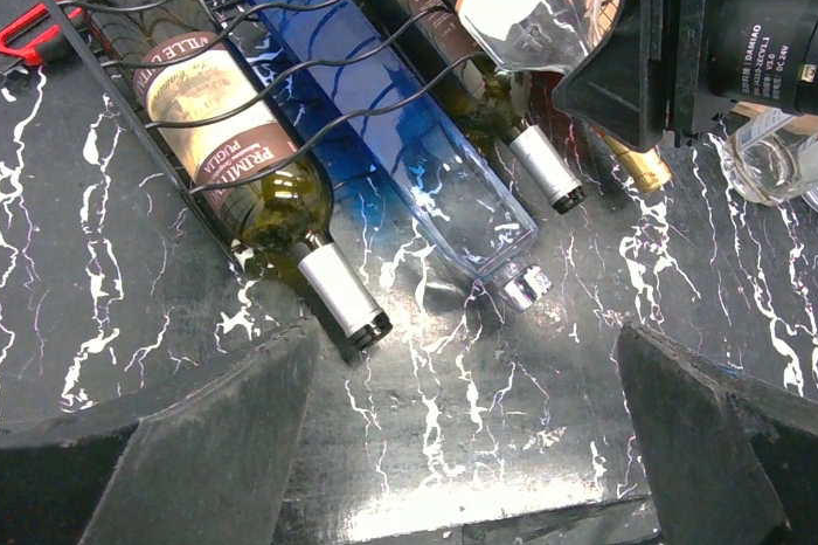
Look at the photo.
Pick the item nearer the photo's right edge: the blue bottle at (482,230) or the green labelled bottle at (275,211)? The blue bottle.
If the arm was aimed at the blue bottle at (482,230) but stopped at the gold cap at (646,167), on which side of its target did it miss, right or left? Right.
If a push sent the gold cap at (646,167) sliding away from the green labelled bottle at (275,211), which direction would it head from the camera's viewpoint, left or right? Right.
